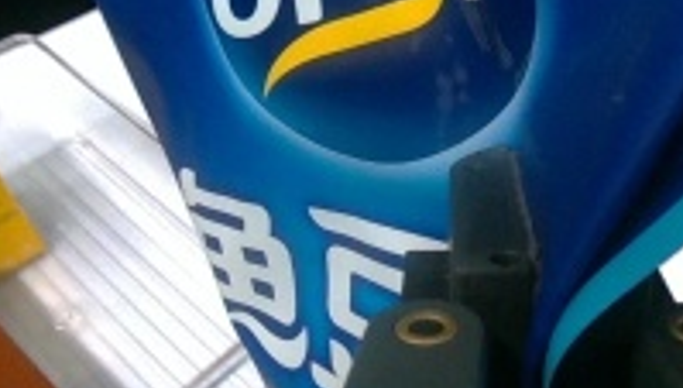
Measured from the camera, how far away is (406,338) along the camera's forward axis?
0.073 m

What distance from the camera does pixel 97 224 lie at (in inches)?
17.31

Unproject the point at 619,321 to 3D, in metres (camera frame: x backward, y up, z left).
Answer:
(-0.077, -0.014, -0.030)

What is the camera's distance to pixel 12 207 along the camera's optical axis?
0.397 metres

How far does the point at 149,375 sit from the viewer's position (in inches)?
14.50

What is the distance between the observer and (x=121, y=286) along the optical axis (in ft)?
1.339

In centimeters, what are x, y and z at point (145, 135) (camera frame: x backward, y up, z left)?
(-48.9, 3.7, 12.0)

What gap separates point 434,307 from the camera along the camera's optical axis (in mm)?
77

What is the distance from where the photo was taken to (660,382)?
0.066 m

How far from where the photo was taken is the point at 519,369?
81mm

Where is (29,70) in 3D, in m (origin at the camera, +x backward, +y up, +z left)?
(-0.560, 0.088, 0.218)

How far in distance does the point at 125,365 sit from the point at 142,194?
0.114m

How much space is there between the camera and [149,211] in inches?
17.45
